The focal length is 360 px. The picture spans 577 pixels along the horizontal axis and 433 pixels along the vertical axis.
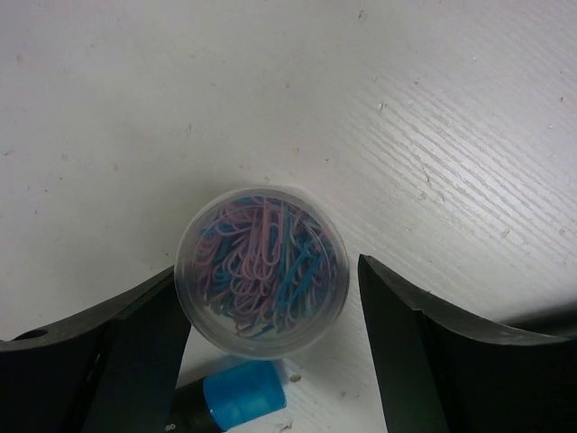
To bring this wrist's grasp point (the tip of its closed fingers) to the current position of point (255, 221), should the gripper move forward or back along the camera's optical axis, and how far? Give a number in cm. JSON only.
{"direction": "back", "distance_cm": 2.5}

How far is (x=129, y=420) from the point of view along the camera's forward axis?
86mm

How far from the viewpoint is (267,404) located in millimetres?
161

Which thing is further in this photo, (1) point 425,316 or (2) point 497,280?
(2) point 497,280

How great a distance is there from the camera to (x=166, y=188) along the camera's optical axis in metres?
0.17

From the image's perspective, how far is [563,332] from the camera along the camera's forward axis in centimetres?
15.3

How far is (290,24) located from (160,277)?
12.2 cm

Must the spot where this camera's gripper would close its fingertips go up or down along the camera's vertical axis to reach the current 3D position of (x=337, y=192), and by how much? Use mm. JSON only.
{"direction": "up", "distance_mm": 31}

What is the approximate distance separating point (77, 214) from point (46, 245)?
0.078 ft

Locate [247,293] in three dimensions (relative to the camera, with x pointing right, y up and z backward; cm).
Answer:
(-1.5, -2.6, -12.5)

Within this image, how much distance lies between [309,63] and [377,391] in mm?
159

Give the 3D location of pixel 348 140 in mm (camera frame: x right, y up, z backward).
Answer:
(27, 36, -163)

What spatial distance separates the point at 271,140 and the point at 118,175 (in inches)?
2.98

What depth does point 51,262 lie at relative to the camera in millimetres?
177

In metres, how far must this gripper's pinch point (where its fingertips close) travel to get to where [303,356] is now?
0.06

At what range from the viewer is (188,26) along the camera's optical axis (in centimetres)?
16.2

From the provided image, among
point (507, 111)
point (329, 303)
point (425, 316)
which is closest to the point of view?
point (425, 316)

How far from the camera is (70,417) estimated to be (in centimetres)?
6.6

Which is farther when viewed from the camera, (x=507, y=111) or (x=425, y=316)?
(x=507, y=111)

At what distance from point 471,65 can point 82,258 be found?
0.20 m

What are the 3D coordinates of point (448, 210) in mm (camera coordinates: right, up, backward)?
(73, 4, -163)

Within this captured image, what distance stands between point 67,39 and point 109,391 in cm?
16.5

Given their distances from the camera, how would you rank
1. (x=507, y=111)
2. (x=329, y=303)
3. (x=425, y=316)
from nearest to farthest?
(x=425, y=316) < (x=329, y=303) < (x=507, y=111)

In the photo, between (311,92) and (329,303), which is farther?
(311,92)

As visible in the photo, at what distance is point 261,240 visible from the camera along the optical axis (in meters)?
0.12

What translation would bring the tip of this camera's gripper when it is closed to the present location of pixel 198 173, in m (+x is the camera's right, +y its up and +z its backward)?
(-0.038, 0.041, -0.019)

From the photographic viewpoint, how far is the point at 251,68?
6.39 inches
